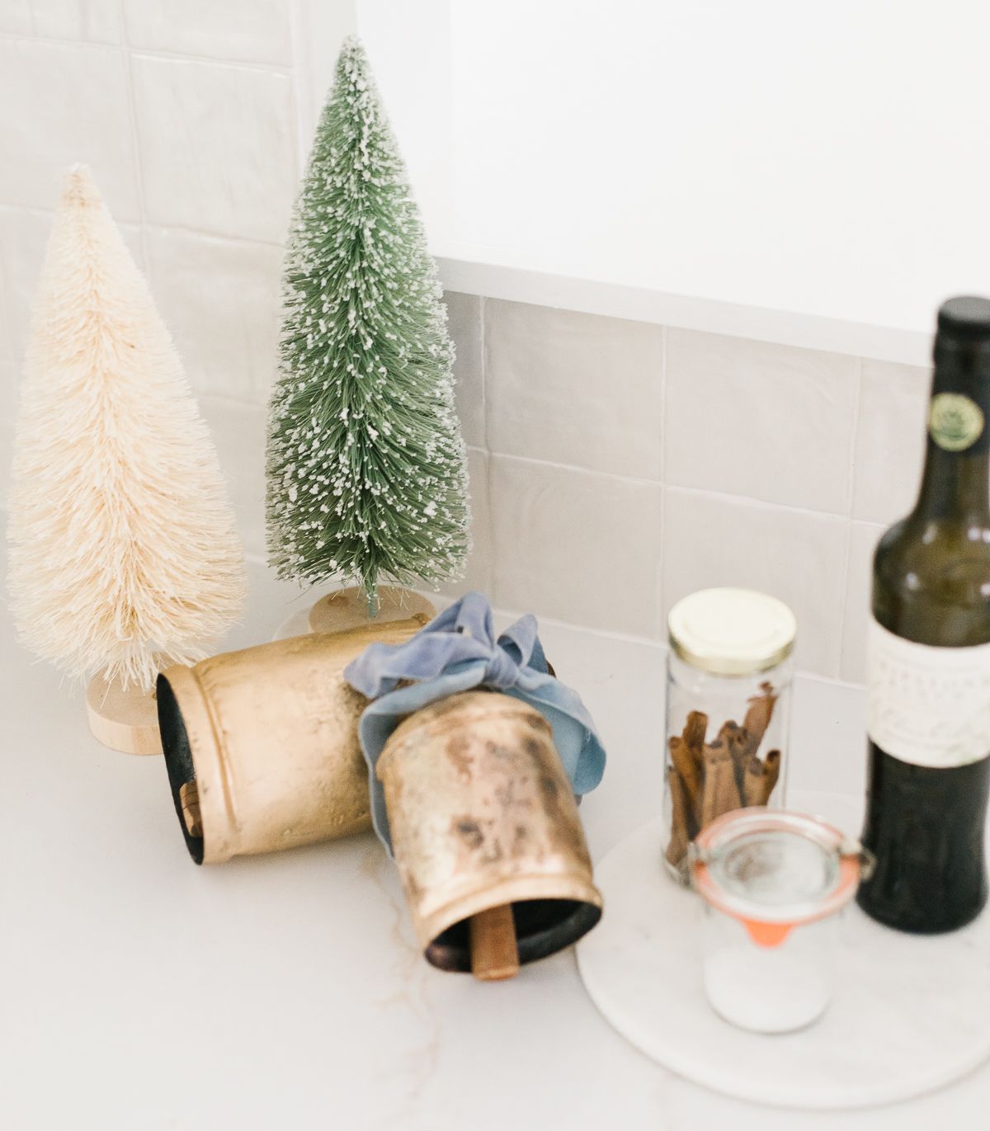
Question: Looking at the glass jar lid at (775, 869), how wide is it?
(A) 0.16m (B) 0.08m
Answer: (B) 0.08m

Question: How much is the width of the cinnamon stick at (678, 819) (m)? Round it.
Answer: 0.01m

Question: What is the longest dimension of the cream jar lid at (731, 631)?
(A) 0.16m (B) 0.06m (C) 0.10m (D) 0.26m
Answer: (B) 0.06m

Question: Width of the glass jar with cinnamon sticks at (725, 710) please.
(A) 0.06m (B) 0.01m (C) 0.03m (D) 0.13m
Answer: (A) 0.06m

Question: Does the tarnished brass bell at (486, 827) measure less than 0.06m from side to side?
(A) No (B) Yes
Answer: (A) No

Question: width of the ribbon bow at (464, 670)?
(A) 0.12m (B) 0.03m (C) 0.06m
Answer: (A) 0.12m

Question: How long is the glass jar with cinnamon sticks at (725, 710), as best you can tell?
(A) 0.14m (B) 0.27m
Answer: (A) 0.14m

